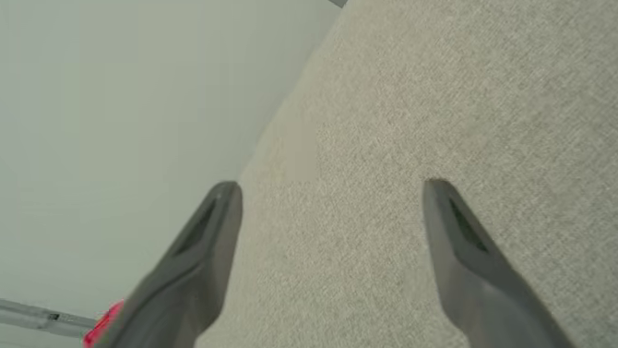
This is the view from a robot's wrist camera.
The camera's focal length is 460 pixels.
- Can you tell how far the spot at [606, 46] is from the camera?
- Approximately 16.3 cm
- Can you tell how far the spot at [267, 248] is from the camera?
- Approximately 36.0 cm
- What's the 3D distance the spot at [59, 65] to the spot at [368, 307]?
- Approximately 73.6 cm
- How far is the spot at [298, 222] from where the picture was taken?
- Approximately 32.7 cm
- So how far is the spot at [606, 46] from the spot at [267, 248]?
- Approximately 26.5 cm
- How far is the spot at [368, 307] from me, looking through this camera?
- Approximately 22.9 cm
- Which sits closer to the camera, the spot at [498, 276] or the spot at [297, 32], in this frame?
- The spot at [498, 276]
